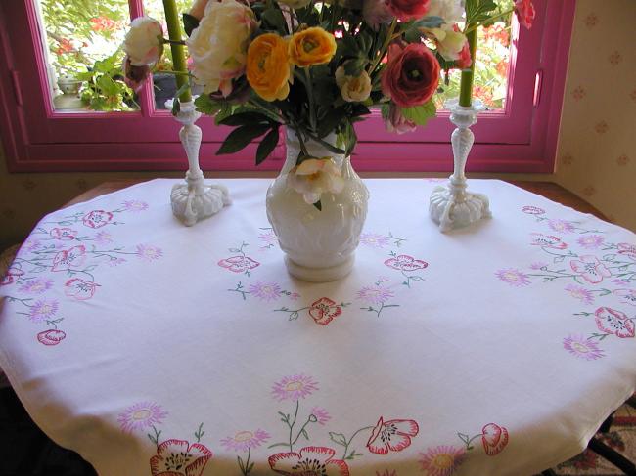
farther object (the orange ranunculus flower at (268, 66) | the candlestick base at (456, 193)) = the candlestick base
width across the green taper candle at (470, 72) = 0.02 m
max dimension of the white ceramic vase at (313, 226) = 0.23 m
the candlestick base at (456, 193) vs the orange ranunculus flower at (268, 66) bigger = the candlestick base
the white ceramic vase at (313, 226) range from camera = 1.47 m
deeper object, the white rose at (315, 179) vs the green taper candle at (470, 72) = the green taper candle
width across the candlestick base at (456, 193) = 0.11 m
